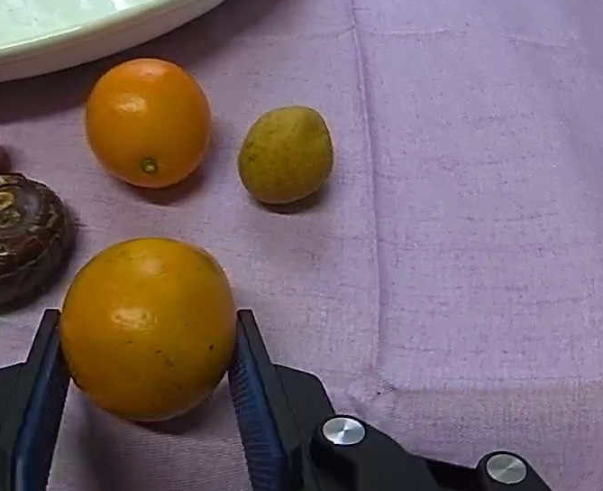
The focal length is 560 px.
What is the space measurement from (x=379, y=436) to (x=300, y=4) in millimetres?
184

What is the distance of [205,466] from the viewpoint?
0.390ft

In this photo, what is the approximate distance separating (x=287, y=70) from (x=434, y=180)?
0.225ft

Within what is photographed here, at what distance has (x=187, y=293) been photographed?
0.10m

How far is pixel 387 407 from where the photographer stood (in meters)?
0.13

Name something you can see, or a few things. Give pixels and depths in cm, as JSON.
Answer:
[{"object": "orange", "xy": [147, 328], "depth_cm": 9.6}, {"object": "purple tablecloth", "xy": [507, 112], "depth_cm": 17.9}]

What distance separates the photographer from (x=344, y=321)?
5.52 inches

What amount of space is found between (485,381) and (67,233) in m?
0.12

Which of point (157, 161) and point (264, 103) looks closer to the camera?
point (157, 161)

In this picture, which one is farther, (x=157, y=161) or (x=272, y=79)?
(x=272, y=79)

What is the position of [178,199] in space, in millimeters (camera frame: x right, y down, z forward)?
(-37, -14, 162)

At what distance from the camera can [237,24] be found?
0.685 ft

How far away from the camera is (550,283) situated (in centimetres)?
14.4

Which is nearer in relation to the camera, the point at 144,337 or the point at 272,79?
the point at 144,337

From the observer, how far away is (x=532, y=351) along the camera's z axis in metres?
0.13

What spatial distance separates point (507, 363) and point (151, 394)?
0.285 feet

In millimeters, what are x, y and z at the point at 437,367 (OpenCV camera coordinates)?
(34, 30, 133)

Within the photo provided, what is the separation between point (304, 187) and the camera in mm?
151
